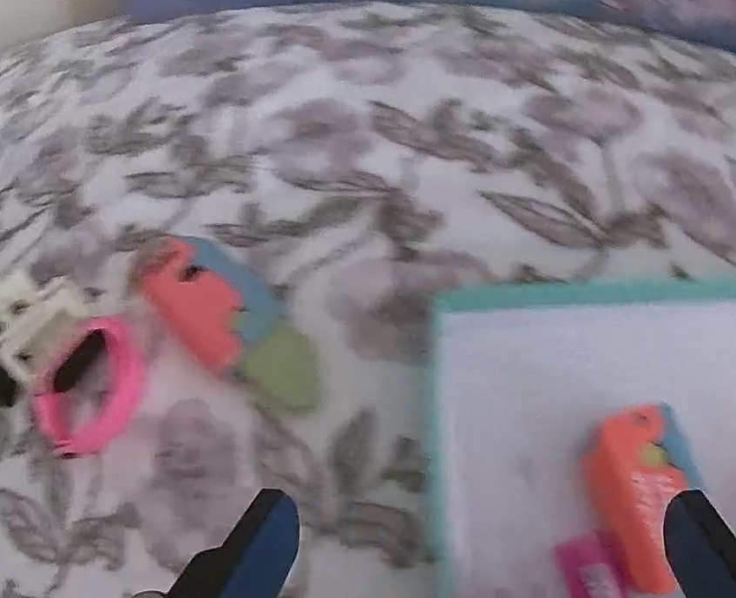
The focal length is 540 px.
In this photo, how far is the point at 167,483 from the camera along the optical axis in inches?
8.20

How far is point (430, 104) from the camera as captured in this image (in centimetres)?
30.1

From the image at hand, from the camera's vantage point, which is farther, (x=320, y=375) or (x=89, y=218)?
(x=89, y=218)

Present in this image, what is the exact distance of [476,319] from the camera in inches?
8.36

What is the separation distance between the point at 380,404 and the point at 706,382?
0.467ft

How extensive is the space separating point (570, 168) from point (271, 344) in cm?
17.9

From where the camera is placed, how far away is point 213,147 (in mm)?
303

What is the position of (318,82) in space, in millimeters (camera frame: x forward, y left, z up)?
(322, 36, 138)

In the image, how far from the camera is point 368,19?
358mm

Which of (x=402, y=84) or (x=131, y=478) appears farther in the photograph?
(x=402, y=84)

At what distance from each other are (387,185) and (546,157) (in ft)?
0.29

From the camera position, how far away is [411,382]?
217 millimetres

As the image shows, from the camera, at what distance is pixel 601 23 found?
1.126ft

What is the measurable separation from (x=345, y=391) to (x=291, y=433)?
0.03 metres

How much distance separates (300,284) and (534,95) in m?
0.18

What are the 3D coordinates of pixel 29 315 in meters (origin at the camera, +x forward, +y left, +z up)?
(0.212, 0.159, -0.003)

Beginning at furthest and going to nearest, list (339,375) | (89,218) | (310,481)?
(89,218) > (339,375) > (310,481)

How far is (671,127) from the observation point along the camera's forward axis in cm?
27.8

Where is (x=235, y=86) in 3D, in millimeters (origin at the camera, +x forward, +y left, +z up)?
(333, 94, 142)

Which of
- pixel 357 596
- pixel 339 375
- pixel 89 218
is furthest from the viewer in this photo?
pixel 89 218

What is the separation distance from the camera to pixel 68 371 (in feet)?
0.75

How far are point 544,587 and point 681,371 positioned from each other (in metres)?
0.11
